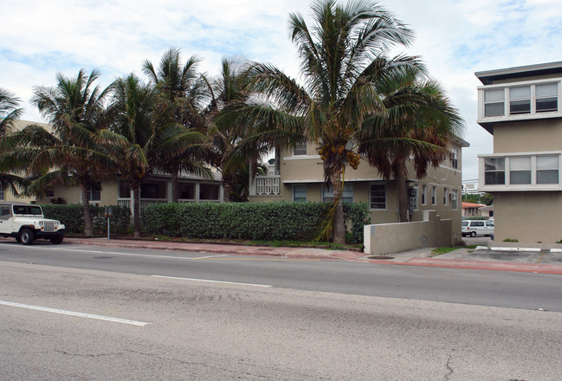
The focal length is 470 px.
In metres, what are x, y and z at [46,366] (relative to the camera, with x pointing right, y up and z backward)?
(-2.53, -1.90, -5.08)

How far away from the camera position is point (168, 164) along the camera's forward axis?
974 inches

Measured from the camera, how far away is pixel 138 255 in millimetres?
17438

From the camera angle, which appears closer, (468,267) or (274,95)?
(468,267)

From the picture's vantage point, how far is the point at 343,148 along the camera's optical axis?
18.4 meters

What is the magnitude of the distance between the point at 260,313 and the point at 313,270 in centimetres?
572

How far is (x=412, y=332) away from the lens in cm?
648

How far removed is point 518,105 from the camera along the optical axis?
69.9ft

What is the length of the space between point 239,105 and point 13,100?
18.5 metres

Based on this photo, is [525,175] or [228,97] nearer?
[525,175]

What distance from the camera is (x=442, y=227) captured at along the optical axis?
2734cm

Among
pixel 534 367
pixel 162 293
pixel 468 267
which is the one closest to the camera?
pixel 534 367

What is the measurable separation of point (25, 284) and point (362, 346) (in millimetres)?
7944

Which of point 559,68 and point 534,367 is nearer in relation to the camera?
point 534,367

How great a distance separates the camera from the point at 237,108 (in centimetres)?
1834

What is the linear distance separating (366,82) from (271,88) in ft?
11.8

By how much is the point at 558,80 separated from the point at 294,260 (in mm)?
14031

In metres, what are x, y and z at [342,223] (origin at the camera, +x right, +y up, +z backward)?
(2.50, -1.36, -19.19)

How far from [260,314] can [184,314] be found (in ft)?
3.90

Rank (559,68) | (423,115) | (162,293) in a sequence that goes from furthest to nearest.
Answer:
(559,68) > (423,115) > (162,293)

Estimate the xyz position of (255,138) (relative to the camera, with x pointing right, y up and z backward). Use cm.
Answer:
(-100, 205, -1875)

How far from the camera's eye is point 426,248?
21.1 metres

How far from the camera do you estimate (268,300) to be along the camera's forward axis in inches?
342
